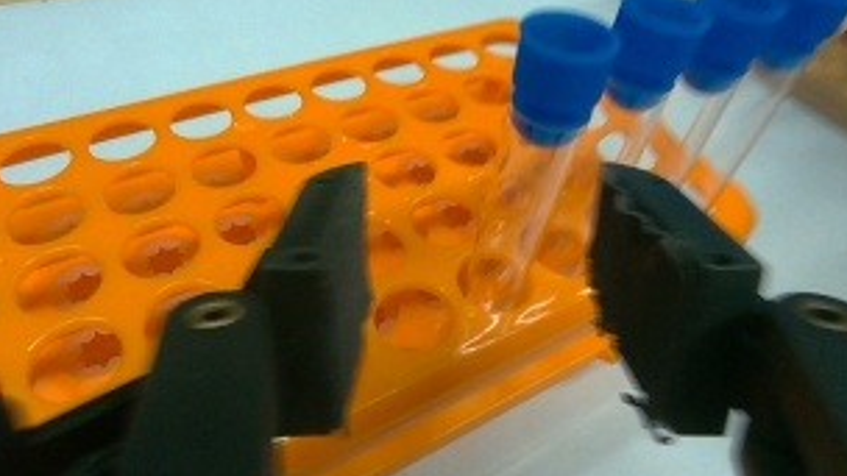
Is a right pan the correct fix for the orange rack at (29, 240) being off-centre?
no
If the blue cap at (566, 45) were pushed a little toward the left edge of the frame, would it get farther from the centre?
no
